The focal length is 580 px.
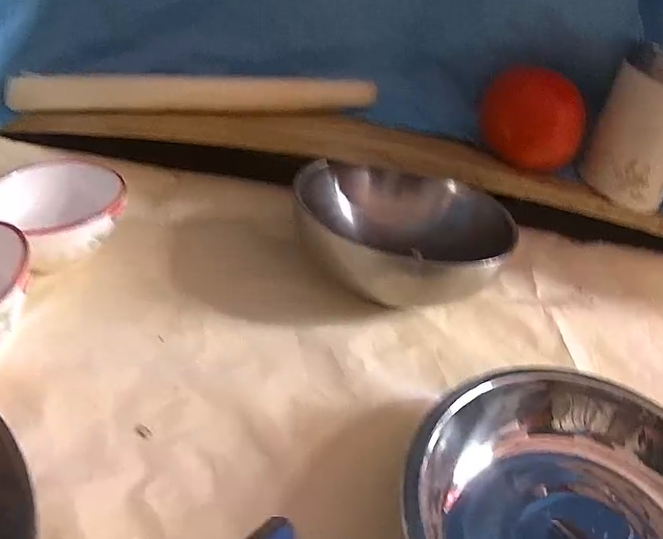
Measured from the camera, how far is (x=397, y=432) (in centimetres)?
24.1

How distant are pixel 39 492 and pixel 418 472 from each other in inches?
5.38

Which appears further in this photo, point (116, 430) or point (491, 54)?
point (491, 54)

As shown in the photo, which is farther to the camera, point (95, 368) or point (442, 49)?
point (442, 49)

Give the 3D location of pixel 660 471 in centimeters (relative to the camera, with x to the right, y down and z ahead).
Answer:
(13.6, 8.0, 20.3)

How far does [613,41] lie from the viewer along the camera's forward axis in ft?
1.114

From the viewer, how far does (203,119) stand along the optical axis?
342 millimetres

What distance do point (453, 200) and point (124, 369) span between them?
212 millimetres

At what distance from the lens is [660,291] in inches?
15.28

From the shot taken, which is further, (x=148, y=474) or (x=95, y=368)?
(x=95, y=368)

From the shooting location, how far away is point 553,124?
341 millimetres

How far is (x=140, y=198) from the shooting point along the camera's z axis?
368mm

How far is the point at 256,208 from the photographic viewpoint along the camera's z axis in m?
0.378

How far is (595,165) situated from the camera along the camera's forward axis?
0.362 metres

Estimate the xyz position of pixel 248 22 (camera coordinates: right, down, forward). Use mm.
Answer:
(-59, -167, 364)

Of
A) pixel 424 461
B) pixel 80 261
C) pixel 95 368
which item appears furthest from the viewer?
pixel 80 261

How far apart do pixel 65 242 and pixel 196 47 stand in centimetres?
16.3

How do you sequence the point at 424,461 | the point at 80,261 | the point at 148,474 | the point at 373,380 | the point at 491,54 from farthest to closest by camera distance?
1. the point at 491,54
2. the point at 80,261
3. the point at 373,380
4. the point at 148,474
5. the point at 424,461

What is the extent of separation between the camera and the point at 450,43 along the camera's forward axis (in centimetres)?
37.3

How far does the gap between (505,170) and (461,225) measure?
0.052 metres

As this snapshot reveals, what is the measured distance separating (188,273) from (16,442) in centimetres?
14.8

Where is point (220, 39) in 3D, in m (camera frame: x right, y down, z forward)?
(-0.077, -0.156, 0.366)

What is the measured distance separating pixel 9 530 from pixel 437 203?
11.15 inches
